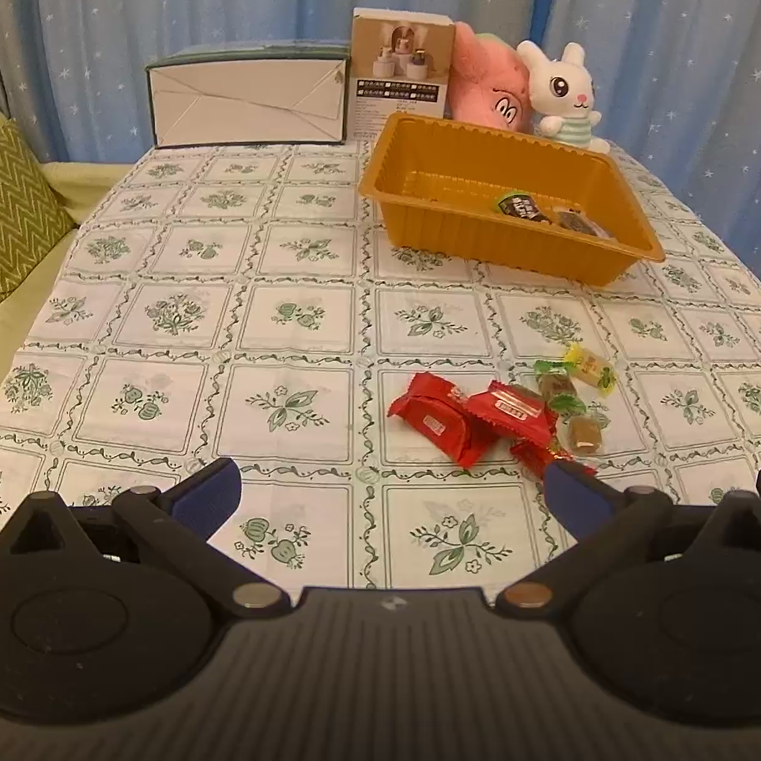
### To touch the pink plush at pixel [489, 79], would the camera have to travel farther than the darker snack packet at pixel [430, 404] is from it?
Yes

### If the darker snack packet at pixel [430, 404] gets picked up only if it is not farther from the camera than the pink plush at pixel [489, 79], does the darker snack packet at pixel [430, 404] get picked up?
Yes

